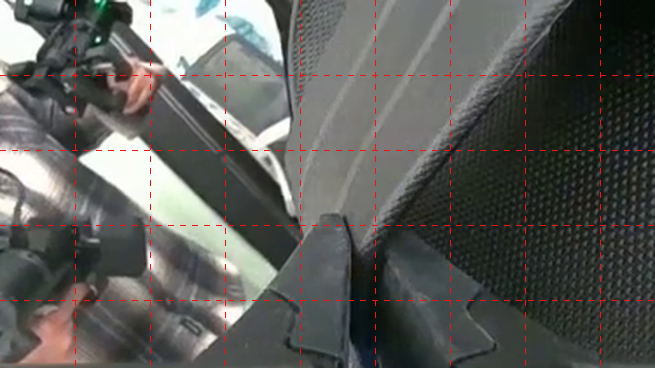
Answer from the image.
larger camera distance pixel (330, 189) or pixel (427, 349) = Pixel (330, 189).
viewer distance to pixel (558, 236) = 14.6cm.
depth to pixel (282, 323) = 6.8cm.
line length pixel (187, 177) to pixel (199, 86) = 43.1cm.
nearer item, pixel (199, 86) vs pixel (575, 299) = Pixel (575, 299).
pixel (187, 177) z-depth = 246.4cm.
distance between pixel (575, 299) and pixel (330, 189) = 6.9cm.
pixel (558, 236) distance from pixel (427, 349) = 9.1cm.
